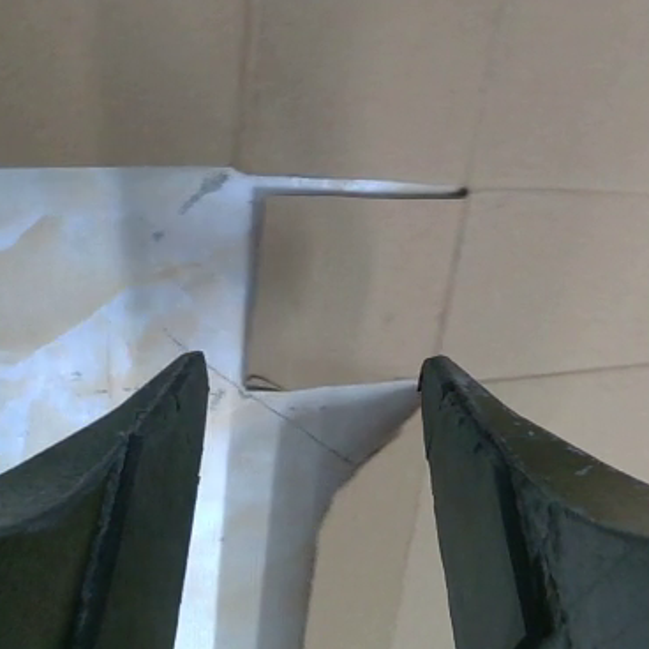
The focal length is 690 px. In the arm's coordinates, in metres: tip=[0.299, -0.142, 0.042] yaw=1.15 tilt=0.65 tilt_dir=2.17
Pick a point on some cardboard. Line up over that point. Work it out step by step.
Cardboard: at (353, 268)
Spot straight below the gripper: (275, 321)
Gap right in the image ≈ 0.022 m
Gap up in the image ≈ 0.011 m
Image right, in the arm's axes = (cos(yaw), sin(yaw)) = (cos(1.15), sin(1.15)) = (0.408, 0.913)
Image up, in the arm's axes = (-sin(yaw), cos(yaw)) = (-0.913, 0.408)
Move = gap right × image right + gap up × image up = 0.022 × (0.408, 0.913) + 0.011 × (-0.913, 0.408) = (-0.001, 0.025) m
Goal = tip + move = (0.299, -0.142) + (-0.001, 0.025) = (0.298, -0.117) m
Length of the move = √((-0.001)² + 0.025²) = 0.025 m
Lined up before the move (within 0.02 m)? 0.025 ≥ 0.02, so no
